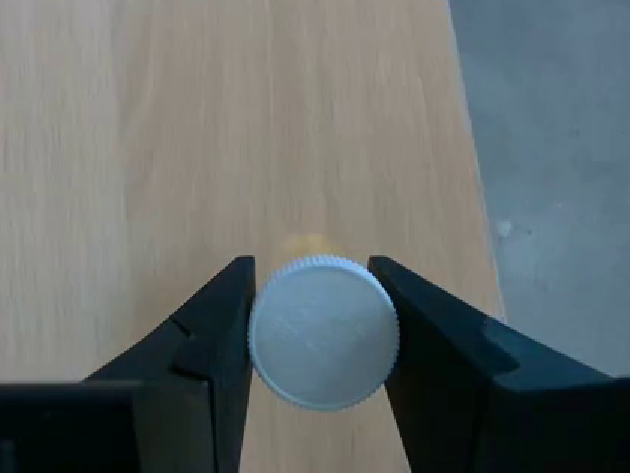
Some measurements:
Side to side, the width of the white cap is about 1.0 inches.
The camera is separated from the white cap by 3.2 inches.
